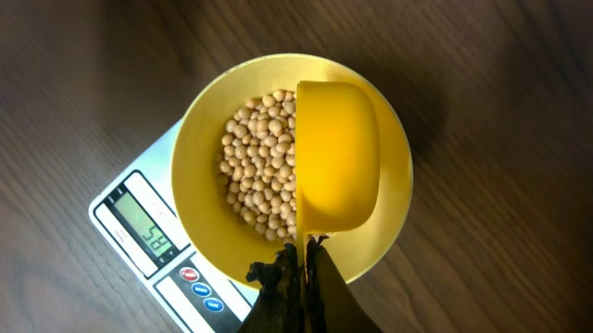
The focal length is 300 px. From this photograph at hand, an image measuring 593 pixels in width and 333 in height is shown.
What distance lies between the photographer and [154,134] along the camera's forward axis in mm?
234

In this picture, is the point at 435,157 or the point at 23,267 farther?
the point at 23,267

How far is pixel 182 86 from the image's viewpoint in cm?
23.0

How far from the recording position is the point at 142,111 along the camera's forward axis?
0.764 feet

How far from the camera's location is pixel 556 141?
217 mm

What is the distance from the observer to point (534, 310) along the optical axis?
22.8 cm

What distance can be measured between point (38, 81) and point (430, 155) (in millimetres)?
310

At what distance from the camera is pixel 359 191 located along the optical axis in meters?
0.102

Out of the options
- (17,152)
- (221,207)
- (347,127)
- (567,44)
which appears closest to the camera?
(347,127)

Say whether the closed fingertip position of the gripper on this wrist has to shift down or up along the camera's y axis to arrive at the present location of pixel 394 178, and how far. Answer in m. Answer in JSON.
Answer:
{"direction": "up", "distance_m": 0.028}

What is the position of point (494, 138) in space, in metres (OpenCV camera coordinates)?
(0.148, -0.020, 0.220)

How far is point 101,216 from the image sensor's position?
22.5 cm

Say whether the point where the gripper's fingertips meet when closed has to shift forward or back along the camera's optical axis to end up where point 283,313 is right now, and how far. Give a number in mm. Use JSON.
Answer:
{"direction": "back", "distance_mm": 32}

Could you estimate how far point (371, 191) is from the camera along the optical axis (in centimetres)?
10.4

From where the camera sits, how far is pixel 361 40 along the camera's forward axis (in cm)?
22.0

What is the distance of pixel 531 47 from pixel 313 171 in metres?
0.218

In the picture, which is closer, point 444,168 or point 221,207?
point 221,207

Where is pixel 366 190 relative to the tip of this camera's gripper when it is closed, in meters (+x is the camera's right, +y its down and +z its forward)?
(0.025, -0.026, 0.008)

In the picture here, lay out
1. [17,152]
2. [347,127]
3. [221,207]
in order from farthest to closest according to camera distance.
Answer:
1. [17,152]
2. [221,207]
3. [347,127]

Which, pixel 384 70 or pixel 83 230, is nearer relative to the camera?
pixel 384 70

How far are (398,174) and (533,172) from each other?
14.6 cm

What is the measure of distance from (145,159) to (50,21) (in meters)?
0.137

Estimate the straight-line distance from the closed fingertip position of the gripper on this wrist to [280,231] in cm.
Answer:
8.8

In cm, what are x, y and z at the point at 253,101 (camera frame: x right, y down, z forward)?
(-2.3, -3.7, 17.3)

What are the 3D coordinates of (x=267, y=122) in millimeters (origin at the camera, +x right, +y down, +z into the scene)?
(-15, -24, 172)

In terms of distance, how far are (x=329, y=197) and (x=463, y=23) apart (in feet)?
0.643

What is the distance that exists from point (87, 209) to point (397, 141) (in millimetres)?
243
